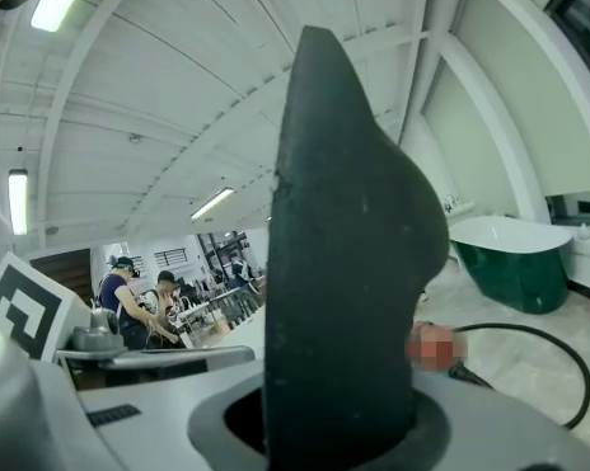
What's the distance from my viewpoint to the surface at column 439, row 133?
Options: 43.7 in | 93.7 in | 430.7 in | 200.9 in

93.7 in

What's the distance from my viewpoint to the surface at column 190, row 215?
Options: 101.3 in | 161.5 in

161.5 in

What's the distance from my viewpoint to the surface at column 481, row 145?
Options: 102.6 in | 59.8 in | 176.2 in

59.8 in

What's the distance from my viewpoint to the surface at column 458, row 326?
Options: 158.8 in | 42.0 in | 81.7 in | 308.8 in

42.0 in

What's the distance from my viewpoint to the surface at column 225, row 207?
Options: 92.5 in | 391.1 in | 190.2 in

190.2 in

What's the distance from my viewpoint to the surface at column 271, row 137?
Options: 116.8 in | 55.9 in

116.8 in

